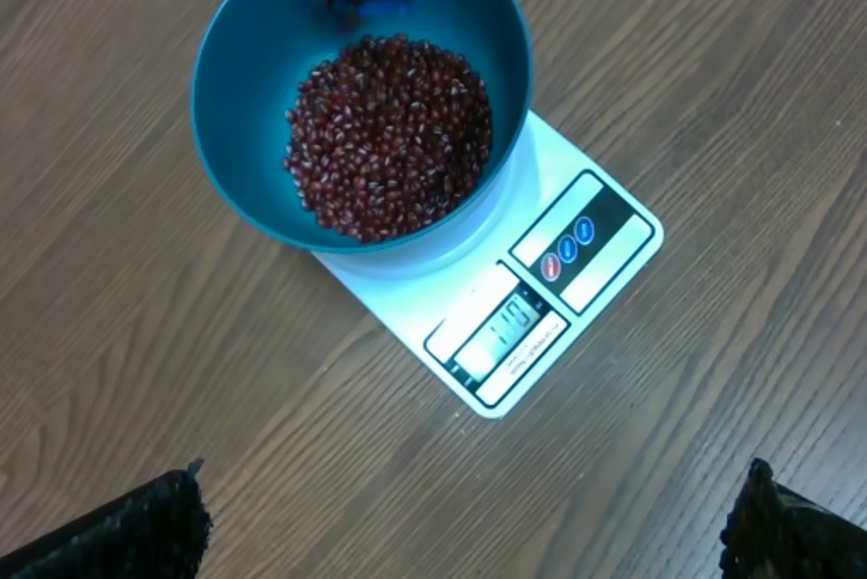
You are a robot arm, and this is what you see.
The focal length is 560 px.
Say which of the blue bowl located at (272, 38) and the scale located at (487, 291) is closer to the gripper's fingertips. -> the scale
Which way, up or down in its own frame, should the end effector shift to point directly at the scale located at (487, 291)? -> down
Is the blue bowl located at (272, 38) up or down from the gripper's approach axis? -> up
